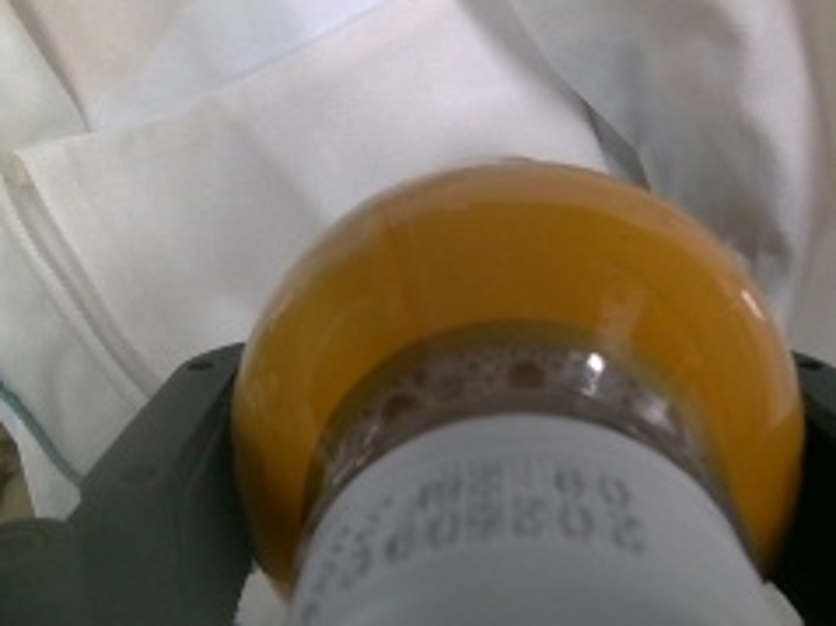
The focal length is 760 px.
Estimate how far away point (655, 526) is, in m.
0.057
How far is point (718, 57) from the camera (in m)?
0.142
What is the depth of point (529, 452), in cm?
6.1
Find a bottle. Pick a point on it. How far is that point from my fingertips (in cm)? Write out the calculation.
Where the fingertips would meet: pixel (485, 389), depth ≈ 11.2 cm
Bottle: pixel (515, 410), depth ≈ 6.9 cm
Forward = object depth - fingertip depth = 6.9 - 11.2 = -4.3 cm
Right of the fingertips ≈ -0.1 cm
Down from the fingertips ≈ -0.1 cm
Distance = √(forward² + right² + down²) = √((-4.3)² + (-0.1)² + (-0.1)²) = 4.3 cm
